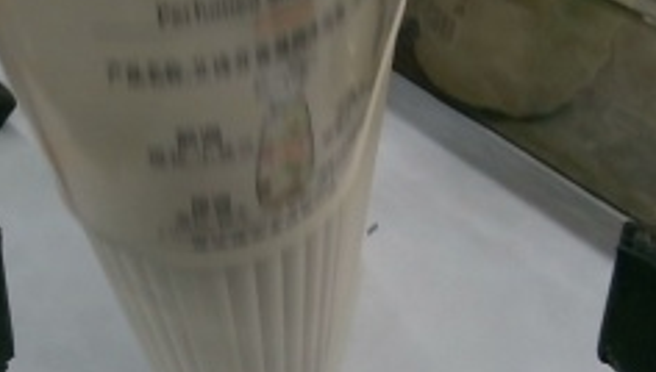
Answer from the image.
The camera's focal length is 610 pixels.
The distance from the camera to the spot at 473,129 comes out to 271 mm.
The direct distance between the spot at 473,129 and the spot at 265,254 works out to 176 mm.
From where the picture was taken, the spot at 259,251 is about 115 mm away.
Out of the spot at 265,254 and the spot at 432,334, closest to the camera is the spot at 265,254.
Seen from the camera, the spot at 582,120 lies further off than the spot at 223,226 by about 125 mm.
